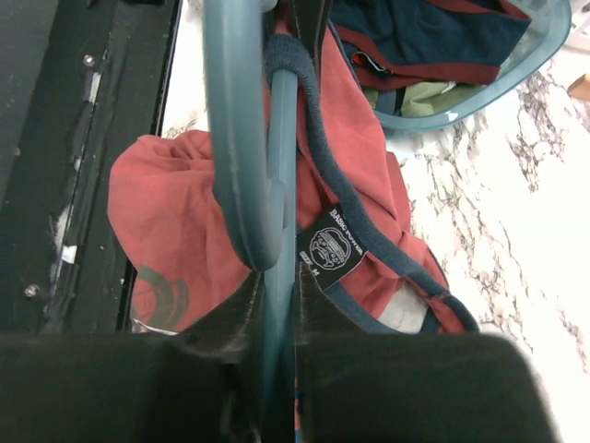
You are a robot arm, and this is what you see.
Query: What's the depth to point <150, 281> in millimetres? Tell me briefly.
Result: The camera's distance to point <150, 281> comes out to 277 millimeters.
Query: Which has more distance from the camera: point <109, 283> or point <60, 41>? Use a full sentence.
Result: Of point <60, 41> and point <109, 283>, the one sitting further away is point <60, 41>.
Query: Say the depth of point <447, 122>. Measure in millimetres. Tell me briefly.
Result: Point <447, 122> is at a depth of 289 millimeters.
